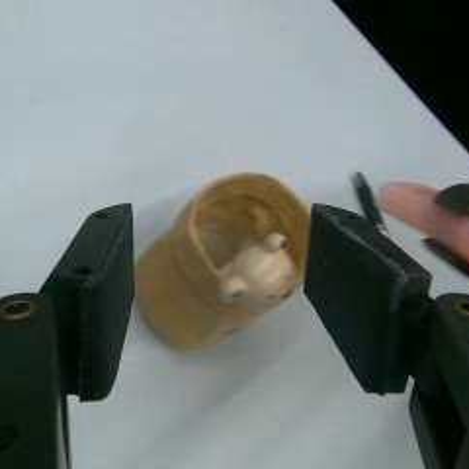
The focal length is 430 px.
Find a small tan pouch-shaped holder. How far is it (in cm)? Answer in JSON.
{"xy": [219, 278], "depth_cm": 18.4}
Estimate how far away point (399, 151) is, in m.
0.435
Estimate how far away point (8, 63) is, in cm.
29.6
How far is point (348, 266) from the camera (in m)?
0.093
